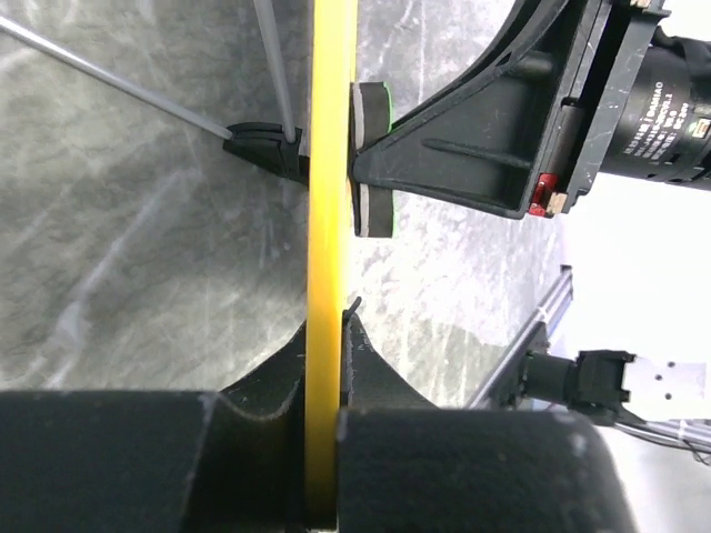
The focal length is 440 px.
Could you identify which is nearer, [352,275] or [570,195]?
[570,195]

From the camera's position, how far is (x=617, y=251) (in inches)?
29.27

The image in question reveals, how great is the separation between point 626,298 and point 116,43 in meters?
0.841

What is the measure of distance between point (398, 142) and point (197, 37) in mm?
114

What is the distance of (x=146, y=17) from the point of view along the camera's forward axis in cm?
19.2

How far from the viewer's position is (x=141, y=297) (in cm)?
20.0

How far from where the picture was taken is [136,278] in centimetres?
19.7

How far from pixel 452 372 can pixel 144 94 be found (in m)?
0.376

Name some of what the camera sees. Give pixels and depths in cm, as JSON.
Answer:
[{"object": "eraser", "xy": [379, 213], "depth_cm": 21.0}]

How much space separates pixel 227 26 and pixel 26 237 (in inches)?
5.58

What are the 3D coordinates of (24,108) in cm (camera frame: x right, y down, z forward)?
(-12.3, -6.0, 16.1)

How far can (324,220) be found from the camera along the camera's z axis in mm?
74

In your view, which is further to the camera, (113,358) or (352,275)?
(352,275)

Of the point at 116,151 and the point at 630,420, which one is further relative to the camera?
the point at 630,420

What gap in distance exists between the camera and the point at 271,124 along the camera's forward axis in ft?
0.767

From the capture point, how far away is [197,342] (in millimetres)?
224

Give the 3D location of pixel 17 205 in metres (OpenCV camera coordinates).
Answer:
(-0.127, -0.024, 0.162)

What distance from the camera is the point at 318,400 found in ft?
0.243
